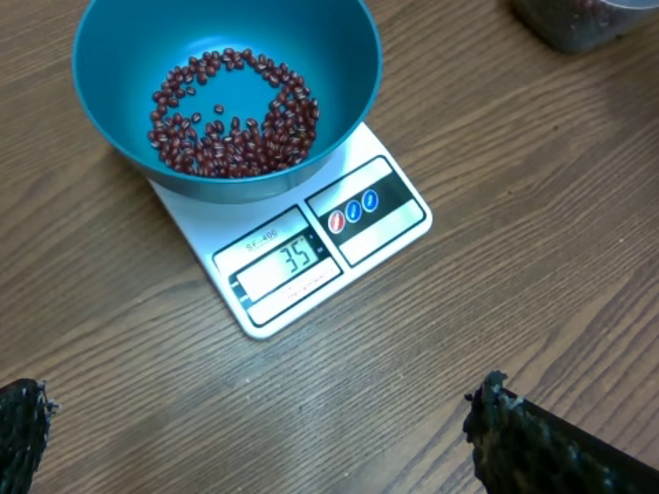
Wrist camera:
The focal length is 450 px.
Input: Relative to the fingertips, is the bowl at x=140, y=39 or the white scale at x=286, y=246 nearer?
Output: The white scale
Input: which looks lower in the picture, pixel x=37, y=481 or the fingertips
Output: Pixel x=37, y=481
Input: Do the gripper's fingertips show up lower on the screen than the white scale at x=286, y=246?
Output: Yes
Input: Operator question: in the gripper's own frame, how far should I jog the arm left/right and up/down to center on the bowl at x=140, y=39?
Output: 0.080 m left, 0.068 m up
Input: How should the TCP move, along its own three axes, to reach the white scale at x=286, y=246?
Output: 0.014 m right, 0.055 m down, 0.193 m forward
